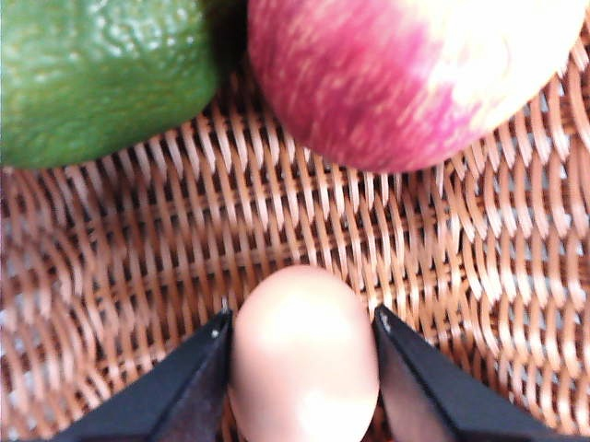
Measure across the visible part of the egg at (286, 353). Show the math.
True size ≈ 3.9 cm
Edges: (231, 353), (376, 353)
Size in the image = 376 − 231 = 145 px
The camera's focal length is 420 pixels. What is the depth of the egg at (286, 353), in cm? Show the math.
Depth = focal length × true size / size in the image = 420 × 3.9 / 145 = 11.3 cm
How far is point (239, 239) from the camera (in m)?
0.14
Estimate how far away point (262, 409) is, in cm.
10.7
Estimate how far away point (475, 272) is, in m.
0.15
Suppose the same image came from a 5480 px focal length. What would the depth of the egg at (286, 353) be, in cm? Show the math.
Depth = focal length × true size / size in the image = 5480 × 3.9 / 145 = 147.4 cm
